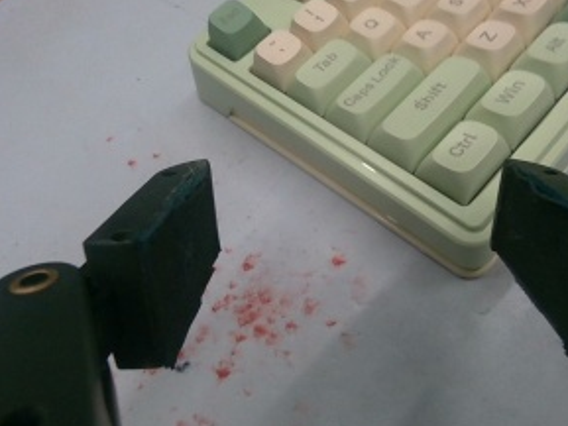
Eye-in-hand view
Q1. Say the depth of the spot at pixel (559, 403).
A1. 10.1 cm

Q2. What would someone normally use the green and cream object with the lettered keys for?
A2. It is used for typing text and commands into a computer.

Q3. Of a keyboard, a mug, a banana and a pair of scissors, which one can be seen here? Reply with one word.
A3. Keyboard

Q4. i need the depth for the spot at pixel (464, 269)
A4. 12.1 cm

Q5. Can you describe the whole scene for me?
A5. A pale green keyboard with green and cream keys sits on a light-coloured surface, partly out of view at the top right. Small red specks are scattered over the surface beside it. The dark jaws of a gripper reach in from the left and right edges.

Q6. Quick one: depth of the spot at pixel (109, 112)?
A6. 22.4 cm

